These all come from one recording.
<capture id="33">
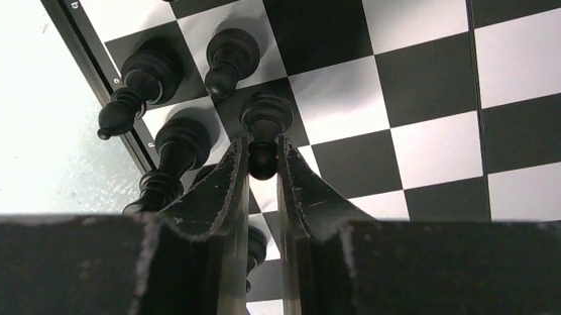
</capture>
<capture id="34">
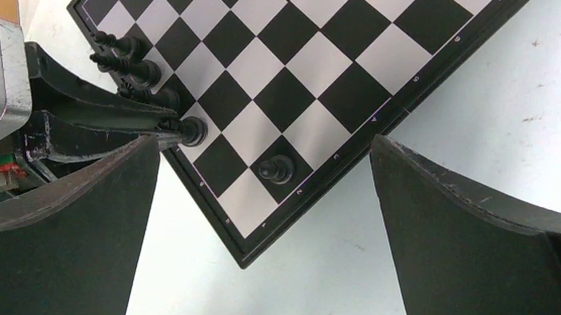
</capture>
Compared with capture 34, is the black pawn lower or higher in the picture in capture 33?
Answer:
Higher
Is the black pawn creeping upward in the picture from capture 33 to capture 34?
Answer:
No
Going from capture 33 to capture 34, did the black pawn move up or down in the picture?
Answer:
Down
